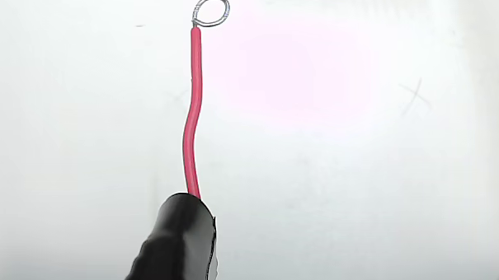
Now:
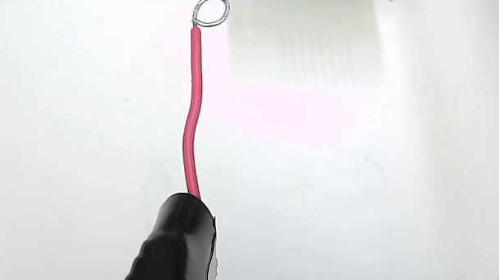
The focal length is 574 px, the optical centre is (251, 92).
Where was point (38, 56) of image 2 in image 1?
out of view
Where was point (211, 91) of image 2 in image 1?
[238, 20]
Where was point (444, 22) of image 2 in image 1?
out of view
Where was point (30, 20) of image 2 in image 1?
out of view
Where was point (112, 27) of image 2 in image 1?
out of view
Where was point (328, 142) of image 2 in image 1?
[371, 77]
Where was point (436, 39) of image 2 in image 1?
out of view
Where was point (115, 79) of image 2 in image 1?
[129, 7]
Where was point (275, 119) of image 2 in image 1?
[312, 51]
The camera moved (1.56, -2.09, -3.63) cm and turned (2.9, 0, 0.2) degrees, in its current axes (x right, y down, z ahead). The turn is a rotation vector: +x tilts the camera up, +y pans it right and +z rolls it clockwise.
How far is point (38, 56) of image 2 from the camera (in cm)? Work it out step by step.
Same point in image 1: out of view, so can't triangulate
Estimated depth ≈ 32.4 cm
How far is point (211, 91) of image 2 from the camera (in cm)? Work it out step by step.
Same point in image 1: (238, 20)
Lens distortion: small
Corrected for the turn = (238, 20) rotated by (-2.9, 0, -0.2) degrees = (238, 49)
Disparity in y = 49 − 91 = -42 px
Pixels from centre = 49 − 92 = -43 px
Depth = (focal length × move down − pixels from centre × move ahead) ÷ disparity = (574 × (-2.09) − (-43) × (-3.63)) ÷ (-42) = (-1199.66 − 156.09) ÷ (-42) = -1355.75 ÷ (-42) = 32.3 cm
